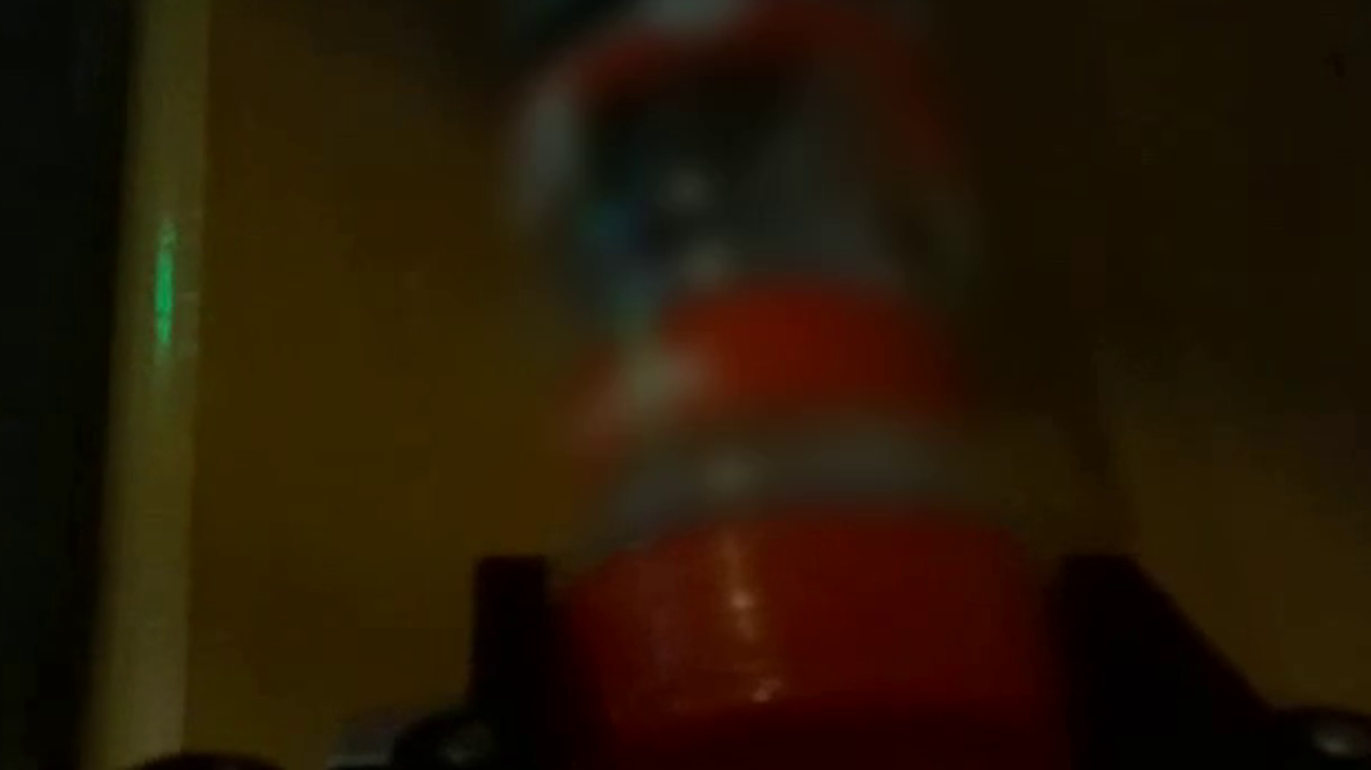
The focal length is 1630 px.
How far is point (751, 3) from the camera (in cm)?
18.0
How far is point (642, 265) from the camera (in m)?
0.17
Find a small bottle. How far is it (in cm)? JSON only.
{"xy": [813, 717], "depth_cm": 14.1}
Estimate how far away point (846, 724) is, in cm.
14.2
